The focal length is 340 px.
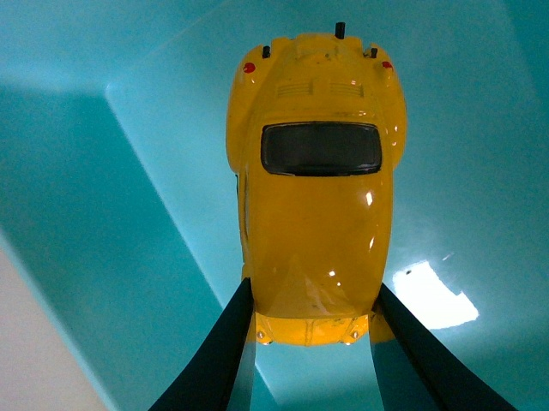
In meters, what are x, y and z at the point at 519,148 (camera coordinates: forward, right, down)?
(0.176, 0.127, -0.032)

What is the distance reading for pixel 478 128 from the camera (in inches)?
6.98

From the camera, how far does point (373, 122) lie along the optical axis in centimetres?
7.7

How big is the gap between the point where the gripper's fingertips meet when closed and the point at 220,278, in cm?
14.3

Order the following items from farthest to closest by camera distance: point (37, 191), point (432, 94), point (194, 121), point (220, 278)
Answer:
point (220, 278)
point (194, 121)
point (432, 94)
point (37, 191)

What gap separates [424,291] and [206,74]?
0.182 m

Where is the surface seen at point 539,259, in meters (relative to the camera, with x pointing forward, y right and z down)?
(0.188, 0.148, 0.027)

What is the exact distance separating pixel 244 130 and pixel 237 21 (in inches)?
5.15

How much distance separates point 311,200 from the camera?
0.253 ft

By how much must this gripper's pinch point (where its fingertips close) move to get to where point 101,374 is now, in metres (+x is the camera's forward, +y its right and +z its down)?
(0.045, -0.084, 0.050)

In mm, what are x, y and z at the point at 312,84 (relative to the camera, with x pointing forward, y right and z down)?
(78, 9, -29)

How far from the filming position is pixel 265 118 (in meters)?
0.078

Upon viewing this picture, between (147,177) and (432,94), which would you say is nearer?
(432,94)

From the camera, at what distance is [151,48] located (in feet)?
0.646

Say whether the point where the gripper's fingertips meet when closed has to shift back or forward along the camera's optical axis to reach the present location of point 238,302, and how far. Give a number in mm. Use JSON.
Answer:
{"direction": "back", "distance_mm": 20}

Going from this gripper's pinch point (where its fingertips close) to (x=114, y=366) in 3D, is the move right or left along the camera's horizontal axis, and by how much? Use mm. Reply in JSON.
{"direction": "left", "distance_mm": 81}

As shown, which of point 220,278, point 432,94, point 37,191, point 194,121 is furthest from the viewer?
point 220,278

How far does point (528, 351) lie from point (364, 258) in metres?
0.191

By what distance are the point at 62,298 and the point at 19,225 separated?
35mm

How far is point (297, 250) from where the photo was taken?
0.080m

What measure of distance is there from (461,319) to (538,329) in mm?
41

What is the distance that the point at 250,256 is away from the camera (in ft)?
0.279

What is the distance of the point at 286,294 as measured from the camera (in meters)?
0.085

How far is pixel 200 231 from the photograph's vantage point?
22.8cm

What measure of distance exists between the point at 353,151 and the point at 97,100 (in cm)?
18.7

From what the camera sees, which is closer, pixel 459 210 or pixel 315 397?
pixel 459 210
